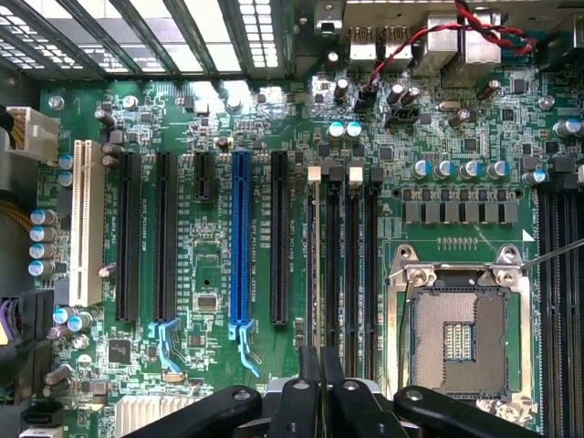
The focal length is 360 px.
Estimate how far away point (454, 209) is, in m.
0.189
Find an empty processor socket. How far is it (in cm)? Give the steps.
Location: (458, 339)
Edges: (414, 342), (503, 342)
Size in pixels = 503 - 414 = 89 px
True size ~ 4.7 cm
Depth = focal length * true size / size in pixels = 360 * 4.7 / 89 = 19.0 cm
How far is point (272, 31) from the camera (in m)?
0.154
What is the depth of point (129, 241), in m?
0.191
